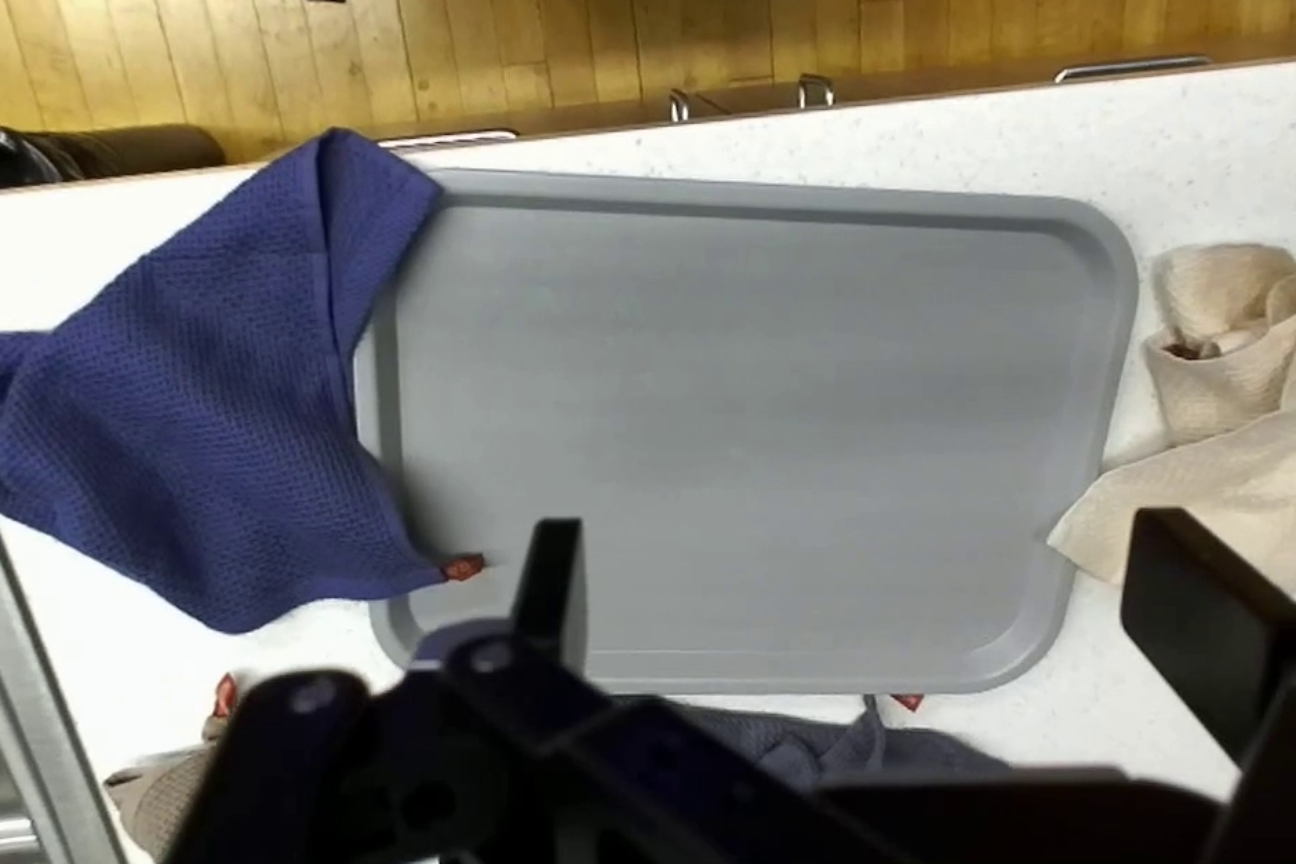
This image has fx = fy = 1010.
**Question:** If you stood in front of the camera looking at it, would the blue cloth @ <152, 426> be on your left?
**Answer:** No.

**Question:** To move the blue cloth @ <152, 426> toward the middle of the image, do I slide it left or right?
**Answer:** Right.

